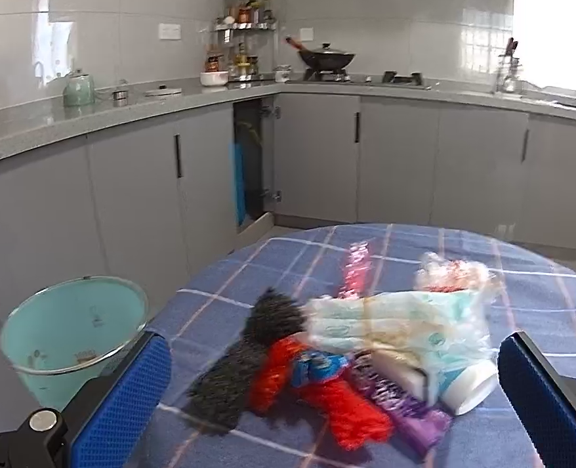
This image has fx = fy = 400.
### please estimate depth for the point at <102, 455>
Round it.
Its depth is about 7 cm.

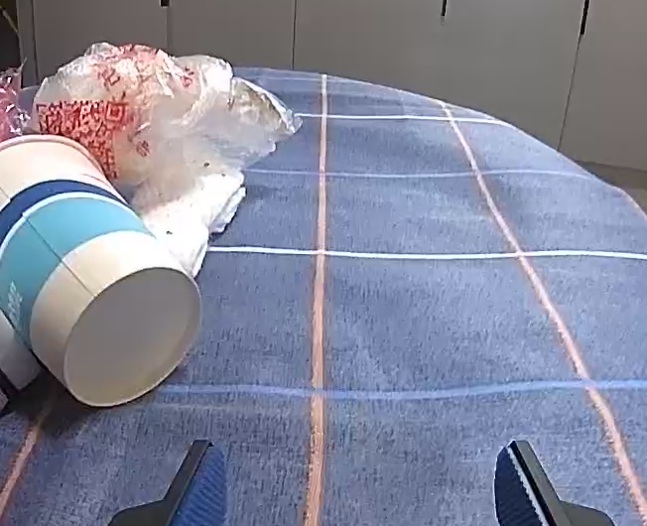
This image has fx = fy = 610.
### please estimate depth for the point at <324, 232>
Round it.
Its depth is about 29 cm.

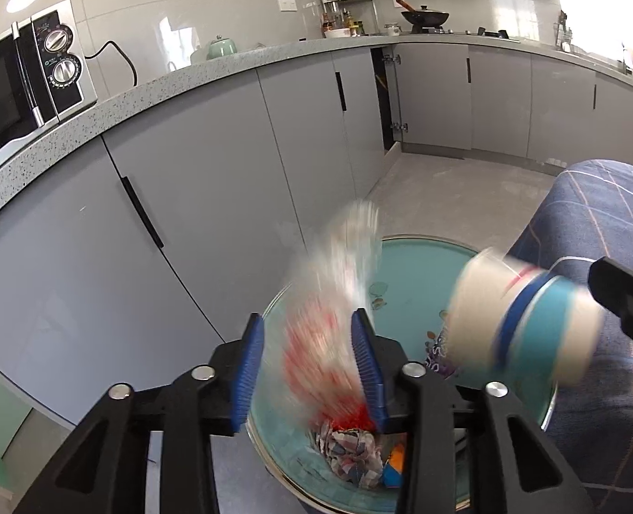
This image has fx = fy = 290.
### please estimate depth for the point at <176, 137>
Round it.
Its depth is about 45 cm.

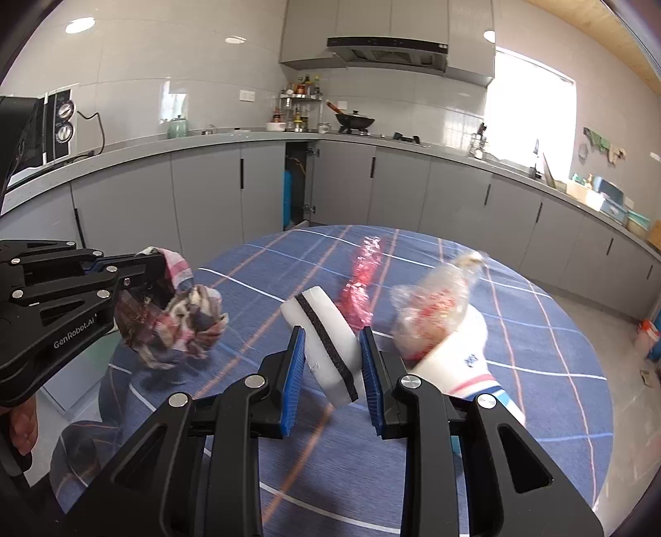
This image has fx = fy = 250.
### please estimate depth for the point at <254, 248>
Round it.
Its depth is about 39 cm.

